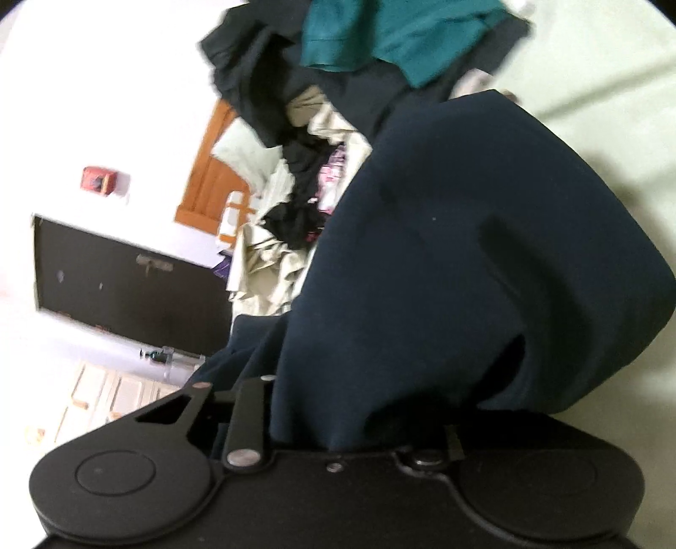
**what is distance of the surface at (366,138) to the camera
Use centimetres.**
about 41.0 centimetres

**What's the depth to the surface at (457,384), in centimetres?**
about 6.4 centimetres

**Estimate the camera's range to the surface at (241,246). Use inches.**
about 24.8 inches

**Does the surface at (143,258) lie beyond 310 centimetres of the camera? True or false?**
false

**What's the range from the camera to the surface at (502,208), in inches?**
about 2.7 inches

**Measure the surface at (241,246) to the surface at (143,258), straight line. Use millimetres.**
about 1484 millimetres

